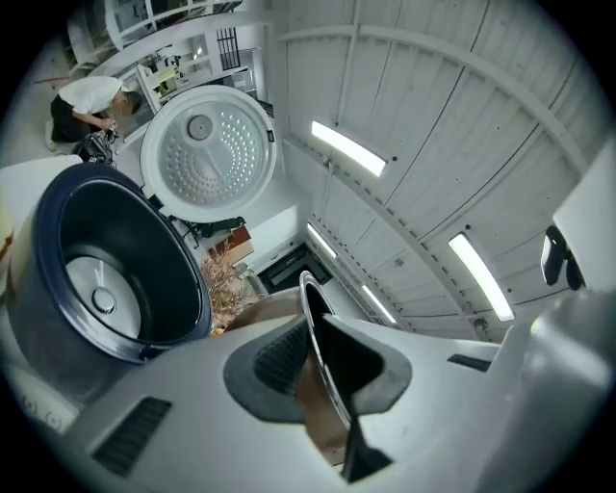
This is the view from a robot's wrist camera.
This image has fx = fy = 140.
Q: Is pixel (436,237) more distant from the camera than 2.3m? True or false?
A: false
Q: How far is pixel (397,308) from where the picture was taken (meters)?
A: Roughly 3.23m.
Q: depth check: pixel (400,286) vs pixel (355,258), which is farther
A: Pixel (355,258) lies farther out.
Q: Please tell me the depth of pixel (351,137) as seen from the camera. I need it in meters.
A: Approximately 1.73m.
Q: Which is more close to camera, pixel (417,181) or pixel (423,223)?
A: Pixel (417,181) is nearer.
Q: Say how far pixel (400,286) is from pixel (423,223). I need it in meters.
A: Around 1.62m, point to point.
